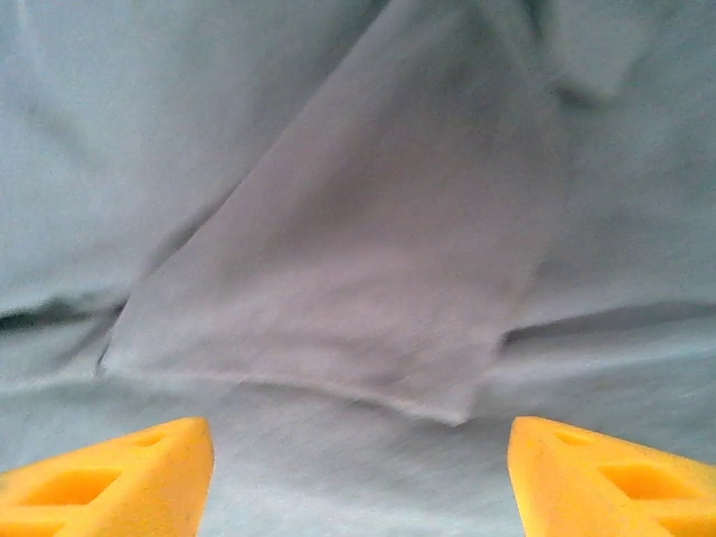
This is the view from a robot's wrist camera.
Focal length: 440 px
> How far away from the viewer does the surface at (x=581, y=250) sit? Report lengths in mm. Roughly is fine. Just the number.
134
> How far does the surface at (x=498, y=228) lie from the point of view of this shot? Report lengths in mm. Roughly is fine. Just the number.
139
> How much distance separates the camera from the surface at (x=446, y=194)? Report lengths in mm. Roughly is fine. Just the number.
142
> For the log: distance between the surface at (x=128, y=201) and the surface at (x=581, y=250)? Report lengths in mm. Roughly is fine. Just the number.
163
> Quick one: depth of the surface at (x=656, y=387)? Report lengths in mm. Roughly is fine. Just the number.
133
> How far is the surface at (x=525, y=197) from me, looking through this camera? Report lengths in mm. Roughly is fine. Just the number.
137
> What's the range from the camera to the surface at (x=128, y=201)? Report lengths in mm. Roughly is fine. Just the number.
169
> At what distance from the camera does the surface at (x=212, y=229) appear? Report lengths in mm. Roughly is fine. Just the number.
162
